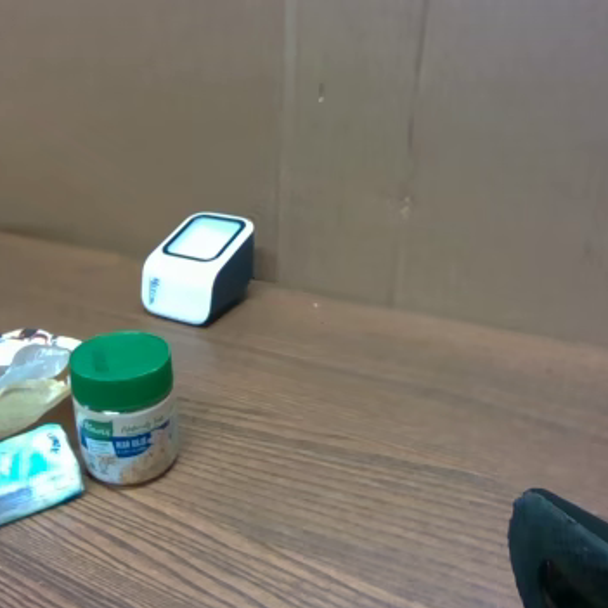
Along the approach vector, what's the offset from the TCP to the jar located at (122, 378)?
22.1 centimeters.
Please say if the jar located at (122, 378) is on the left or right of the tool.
Left.
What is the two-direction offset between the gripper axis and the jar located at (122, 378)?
7.5 centimeters to the left; 10.9 centimeters down.
